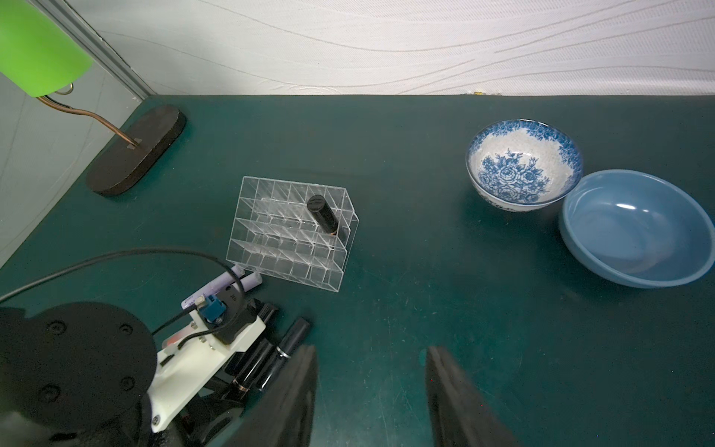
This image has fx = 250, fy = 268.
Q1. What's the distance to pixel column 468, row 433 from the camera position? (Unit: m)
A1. approx. 0.059 m

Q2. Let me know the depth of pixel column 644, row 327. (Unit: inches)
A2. approx. 9.6 in

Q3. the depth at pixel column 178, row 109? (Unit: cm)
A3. approx. 53.9 cm

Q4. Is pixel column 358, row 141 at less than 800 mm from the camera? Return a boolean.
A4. true

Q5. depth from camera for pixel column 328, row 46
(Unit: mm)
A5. approx. 439 mm

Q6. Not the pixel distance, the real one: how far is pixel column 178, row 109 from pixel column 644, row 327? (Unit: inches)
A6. approx. 31.6 in

